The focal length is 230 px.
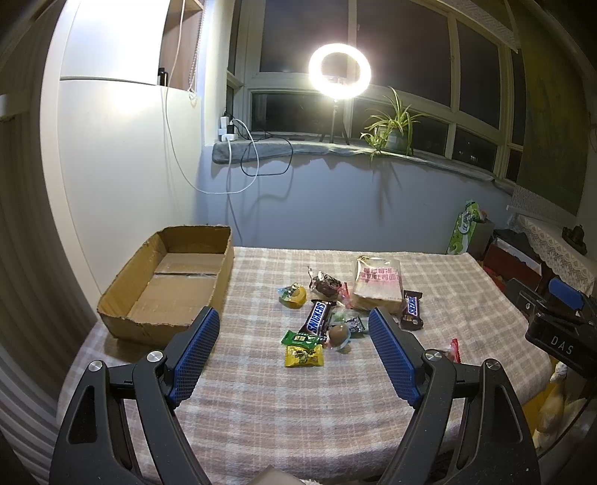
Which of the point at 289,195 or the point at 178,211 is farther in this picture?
the point at 289,195

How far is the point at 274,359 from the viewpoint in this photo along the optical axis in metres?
0.263

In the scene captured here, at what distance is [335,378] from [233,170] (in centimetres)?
77.2

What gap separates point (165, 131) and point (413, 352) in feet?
2.169

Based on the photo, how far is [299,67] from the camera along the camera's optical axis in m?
1.181

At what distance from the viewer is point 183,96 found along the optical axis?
52.7cm

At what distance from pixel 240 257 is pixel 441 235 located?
3.104 feet

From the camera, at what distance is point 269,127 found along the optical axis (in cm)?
141.0

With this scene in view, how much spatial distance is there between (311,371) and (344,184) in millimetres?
726

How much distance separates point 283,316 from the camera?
13.09 inches

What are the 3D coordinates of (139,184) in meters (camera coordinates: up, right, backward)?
(0.140, -0.345, -0.414)

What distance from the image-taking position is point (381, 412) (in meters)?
0.195

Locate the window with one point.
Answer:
[373, 56]

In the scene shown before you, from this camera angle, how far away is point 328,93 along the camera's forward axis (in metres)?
0.797

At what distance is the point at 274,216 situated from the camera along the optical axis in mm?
900

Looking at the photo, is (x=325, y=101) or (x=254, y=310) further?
(x=325, y=101)

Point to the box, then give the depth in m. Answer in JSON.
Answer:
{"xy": [168, 283], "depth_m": 0.368}

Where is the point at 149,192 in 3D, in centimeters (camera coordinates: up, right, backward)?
(13.2, -34.7, -46.1)

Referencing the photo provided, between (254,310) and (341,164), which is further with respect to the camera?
(341,164)
